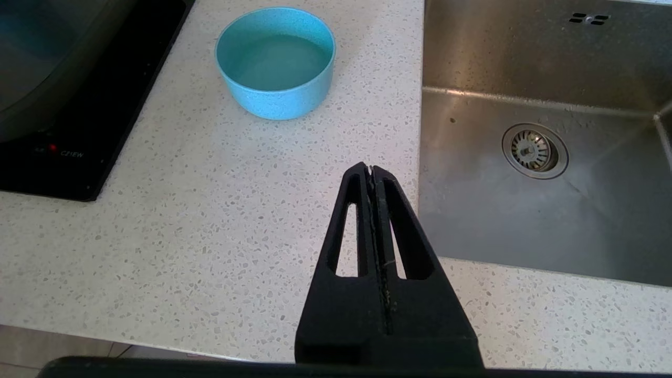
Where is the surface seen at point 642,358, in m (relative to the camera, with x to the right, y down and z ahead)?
(0.237, 0.131, 0.259)

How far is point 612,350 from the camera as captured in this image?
0.26 metres

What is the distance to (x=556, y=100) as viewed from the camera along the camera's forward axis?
0.50 meters

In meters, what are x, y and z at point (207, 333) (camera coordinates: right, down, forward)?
(-0.100, 0.110, 0.258)

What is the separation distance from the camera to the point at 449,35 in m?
0.45

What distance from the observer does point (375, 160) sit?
33.5 centimetres

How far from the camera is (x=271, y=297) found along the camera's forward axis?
27.2 centimetres

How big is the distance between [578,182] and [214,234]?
1.487 feet

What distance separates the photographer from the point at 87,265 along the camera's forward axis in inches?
10.97

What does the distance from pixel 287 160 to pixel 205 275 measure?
12.8 centimetres

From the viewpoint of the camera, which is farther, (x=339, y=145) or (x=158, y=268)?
(x=339, y=145)

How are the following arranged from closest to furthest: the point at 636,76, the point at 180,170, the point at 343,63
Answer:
the point at 180,170 < the point at 343,63 < the point at 636,76

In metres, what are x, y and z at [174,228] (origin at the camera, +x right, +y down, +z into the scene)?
(-0.143, 0.033, 0.295)

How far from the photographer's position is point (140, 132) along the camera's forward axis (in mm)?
339

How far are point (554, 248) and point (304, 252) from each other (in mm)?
303

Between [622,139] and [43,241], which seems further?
[622,139]

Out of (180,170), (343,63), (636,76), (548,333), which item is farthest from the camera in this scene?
(636,76)

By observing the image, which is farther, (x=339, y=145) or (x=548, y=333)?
(x=339, y=145)

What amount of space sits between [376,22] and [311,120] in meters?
0.17

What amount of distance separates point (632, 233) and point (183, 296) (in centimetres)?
50.3

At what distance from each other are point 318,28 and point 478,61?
250 mm

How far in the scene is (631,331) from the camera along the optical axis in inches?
10.52

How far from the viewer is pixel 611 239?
401 mm
